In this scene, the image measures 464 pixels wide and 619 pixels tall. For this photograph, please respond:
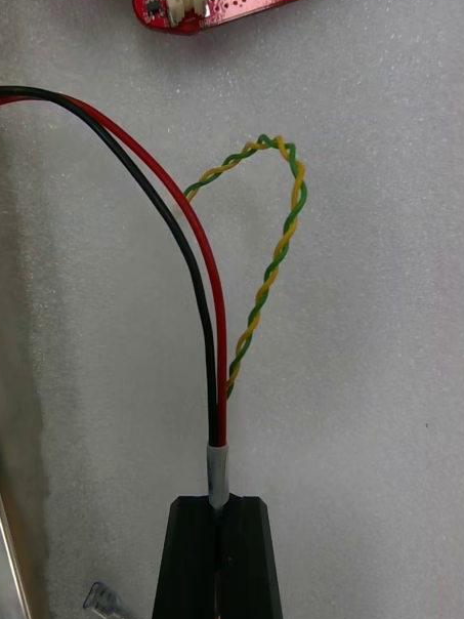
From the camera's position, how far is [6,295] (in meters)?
0.109

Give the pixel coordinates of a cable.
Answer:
(222, 323)

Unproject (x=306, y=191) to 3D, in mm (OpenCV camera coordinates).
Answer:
(18, -29, 100)

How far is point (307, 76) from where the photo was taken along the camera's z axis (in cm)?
9.4

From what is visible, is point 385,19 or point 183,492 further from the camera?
point 183,492

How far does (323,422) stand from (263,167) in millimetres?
72

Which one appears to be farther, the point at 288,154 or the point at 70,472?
the point at 70,472

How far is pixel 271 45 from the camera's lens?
0.304ft

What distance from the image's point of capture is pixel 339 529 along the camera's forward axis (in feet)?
0.410

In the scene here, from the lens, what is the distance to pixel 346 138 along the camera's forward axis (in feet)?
0.318

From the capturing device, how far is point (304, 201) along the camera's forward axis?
0.100m

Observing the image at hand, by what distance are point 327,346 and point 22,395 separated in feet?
0.292

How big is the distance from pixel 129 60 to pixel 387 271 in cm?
8.1

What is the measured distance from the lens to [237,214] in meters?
0.103

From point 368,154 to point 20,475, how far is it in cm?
13.2

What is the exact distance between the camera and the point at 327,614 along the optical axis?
134 mm

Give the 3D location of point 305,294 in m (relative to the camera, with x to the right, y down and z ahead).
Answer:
(0.019, -0.004, 0.107)

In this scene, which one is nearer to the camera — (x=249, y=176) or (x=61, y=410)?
(x=249, y=176)
